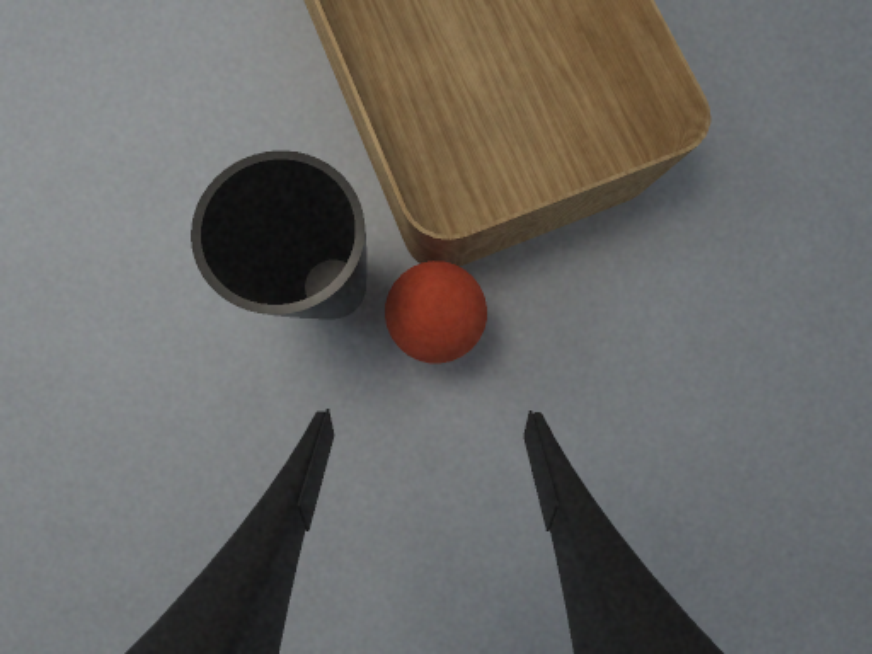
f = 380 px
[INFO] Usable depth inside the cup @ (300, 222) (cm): 10.7 cm
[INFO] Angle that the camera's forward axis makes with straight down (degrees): 8 deg
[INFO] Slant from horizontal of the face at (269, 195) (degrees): 83 deg
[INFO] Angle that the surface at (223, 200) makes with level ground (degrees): 84 deg
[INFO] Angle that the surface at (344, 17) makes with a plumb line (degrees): 90 deg
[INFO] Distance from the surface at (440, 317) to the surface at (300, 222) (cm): 10.4 cm
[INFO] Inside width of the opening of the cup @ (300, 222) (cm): 6.9 cm
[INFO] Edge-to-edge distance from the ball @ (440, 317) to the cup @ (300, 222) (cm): 1.6 cm
